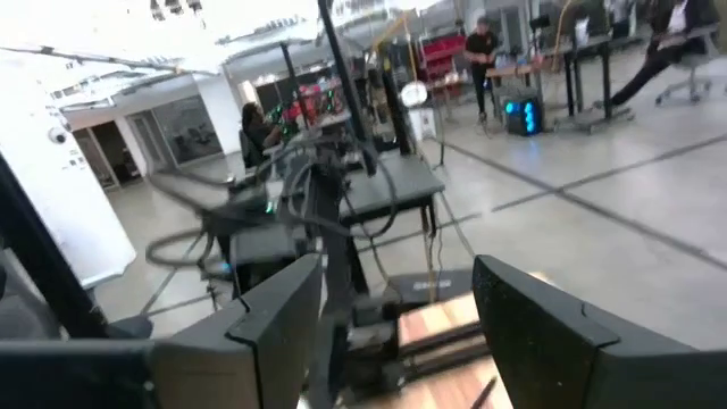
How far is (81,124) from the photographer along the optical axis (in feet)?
15.50

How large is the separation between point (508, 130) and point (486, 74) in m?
0.92

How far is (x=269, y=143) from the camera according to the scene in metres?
3.68

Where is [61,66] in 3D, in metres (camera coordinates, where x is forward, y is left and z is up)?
(4.096, 3.382, 1.575)

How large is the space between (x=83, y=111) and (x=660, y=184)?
20.654 feet

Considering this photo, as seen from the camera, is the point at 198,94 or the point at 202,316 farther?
the point at 198,94

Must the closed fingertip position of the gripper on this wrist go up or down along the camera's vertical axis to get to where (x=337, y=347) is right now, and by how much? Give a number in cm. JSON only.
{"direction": "down", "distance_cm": 8.0}

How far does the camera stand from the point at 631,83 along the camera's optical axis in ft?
14.49

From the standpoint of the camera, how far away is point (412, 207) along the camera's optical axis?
1102 millimetres

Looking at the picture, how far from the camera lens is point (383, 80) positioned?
137.6cm

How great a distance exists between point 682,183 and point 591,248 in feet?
3.77

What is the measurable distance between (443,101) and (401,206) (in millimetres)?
5422

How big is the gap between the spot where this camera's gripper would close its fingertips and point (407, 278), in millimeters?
2155

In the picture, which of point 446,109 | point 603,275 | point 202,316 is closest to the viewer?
point 603,275

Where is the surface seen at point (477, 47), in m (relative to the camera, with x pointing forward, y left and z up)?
(5.190, -1.613, 2.259)

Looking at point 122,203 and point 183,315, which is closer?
point 183,315

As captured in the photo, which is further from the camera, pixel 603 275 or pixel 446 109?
pixel 446 109

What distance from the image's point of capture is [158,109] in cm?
483.6

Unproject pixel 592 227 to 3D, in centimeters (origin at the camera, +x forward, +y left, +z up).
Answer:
(256.1, -160.0, -14.5)

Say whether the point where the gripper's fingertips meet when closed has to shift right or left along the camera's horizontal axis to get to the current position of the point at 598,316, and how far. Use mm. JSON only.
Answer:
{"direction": "right", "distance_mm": 32}

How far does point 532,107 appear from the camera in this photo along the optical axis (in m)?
4.81

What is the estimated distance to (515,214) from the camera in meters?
3.04

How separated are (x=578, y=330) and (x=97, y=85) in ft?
18.94

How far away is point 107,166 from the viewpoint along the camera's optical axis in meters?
4.96

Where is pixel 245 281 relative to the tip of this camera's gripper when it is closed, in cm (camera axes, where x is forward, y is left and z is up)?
(15.6, 9.5, -3.5)

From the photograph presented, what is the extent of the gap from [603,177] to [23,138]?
519.8 cm

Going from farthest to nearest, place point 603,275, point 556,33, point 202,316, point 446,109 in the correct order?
1. point 446,109
2. point 556,33
3. point 202,316
4. point 603,275
